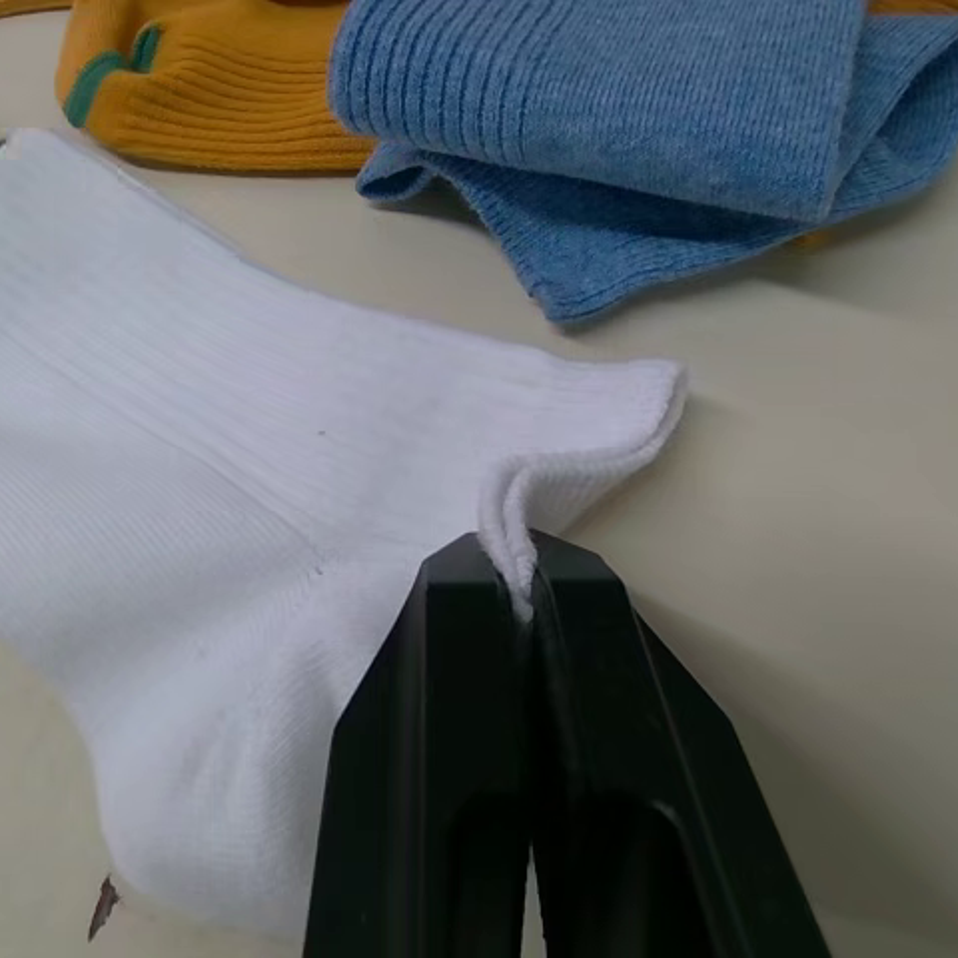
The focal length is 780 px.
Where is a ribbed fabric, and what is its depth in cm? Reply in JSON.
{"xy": [639, 144], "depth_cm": 11.3}
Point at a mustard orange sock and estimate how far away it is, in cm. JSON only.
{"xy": [208, 84], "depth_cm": 17.5}
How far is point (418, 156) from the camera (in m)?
0.138
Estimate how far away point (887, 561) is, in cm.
10.3
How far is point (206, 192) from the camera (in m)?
0.171
